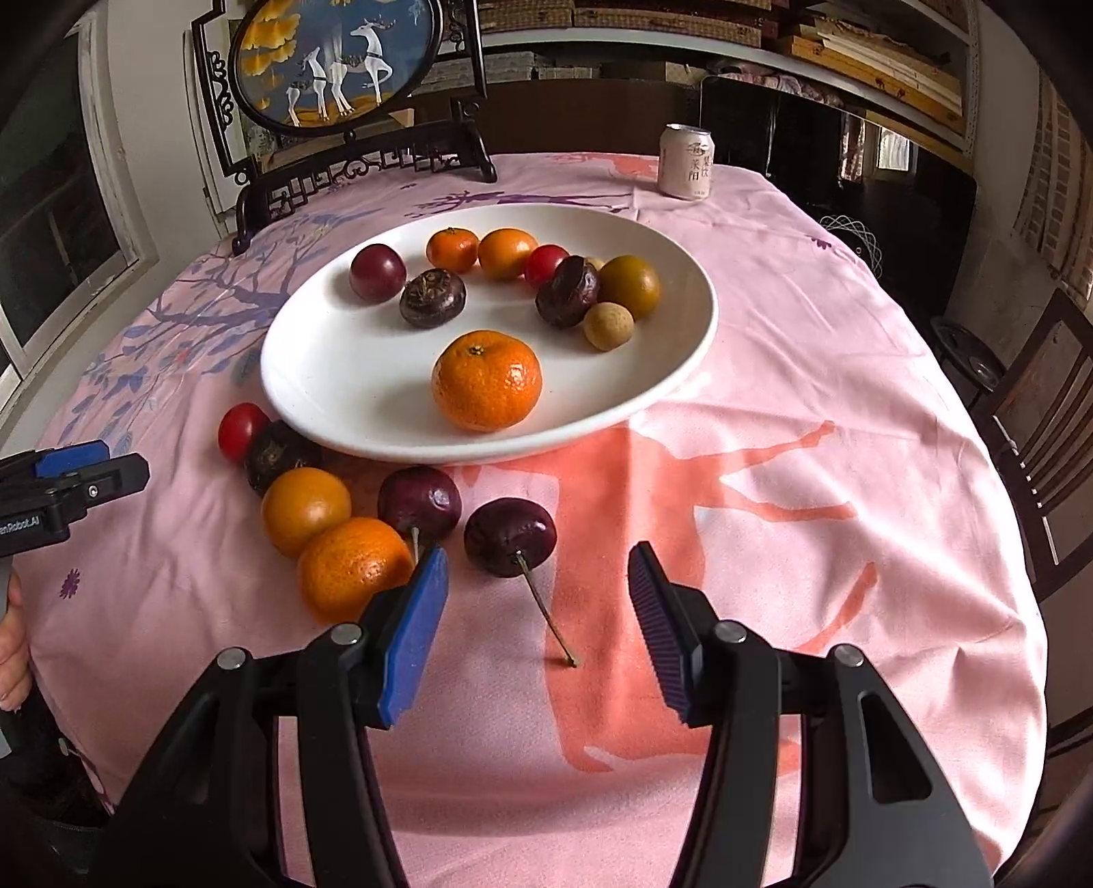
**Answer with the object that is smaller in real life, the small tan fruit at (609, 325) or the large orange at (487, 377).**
the small tan fruit

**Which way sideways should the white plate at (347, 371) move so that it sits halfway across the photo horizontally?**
right

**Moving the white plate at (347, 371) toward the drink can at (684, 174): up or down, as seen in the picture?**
up

